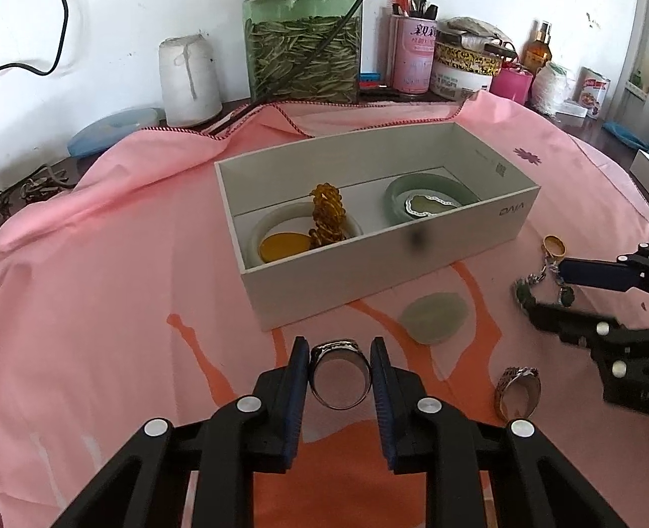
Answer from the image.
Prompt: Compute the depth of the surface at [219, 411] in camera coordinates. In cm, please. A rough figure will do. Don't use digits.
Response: seven centimetres

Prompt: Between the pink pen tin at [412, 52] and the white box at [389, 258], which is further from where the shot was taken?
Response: the pink pen tin

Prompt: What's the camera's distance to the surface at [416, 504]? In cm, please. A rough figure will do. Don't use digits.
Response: nine centimetres

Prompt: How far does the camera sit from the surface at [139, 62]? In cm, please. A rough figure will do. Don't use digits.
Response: twenty-nine centimetres

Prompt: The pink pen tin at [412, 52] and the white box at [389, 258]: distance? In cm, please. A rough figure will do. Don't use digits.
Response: thirty-five centimetres

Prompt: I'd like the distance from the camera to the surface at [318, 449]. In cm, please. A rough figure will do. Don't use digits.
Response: eleven centimetres

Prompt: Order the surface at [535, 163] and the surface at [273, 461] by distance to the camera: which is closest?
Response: the surface at [273, 461]

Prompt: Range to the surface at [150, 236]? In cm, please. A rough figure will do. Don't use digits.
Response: twenty centimetres

